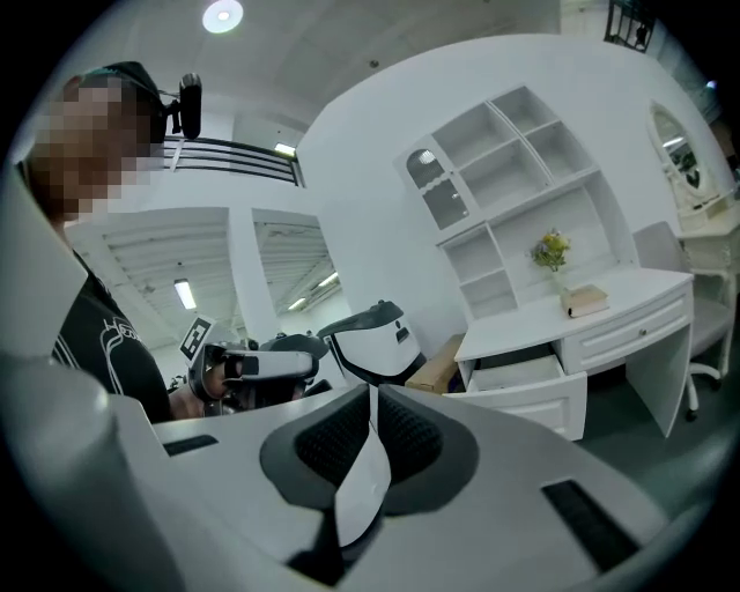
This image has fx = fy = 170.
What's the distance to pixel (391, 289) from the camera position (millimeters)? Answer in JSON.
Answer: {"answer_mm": 1541}
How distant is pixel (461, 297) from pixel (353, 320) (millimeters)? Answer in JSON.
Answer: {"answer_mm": 665}
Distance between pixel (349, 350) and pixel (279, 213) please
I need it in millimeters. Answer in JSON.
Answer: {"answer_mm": 1686}
